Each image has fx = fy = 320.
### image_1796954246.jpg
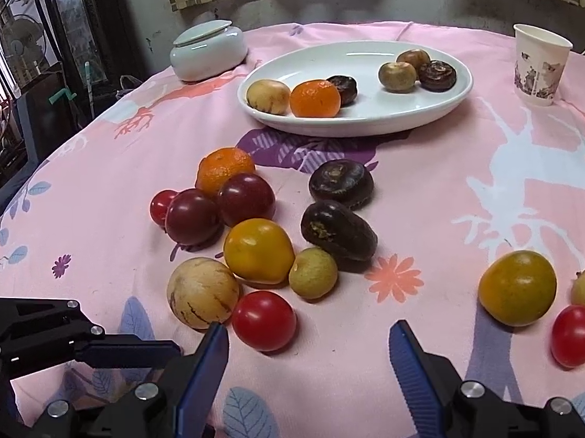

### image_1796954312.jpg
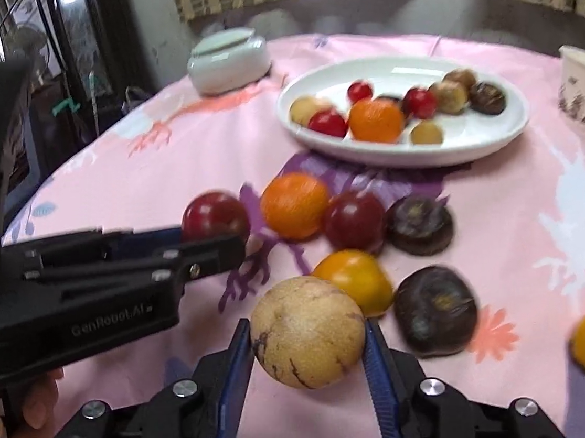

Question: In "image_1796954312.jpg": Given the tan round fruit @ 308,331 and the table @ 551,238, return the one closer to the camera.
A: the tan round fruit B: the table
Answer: A

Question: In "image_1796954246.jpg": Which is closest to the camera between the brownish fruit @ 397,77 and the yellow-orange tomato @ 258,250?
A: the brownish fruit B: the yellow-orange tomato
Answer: B

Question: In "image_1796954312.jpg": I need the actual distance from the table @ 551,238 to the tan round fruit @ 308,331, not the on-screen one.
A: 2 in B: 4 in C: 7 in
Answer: C

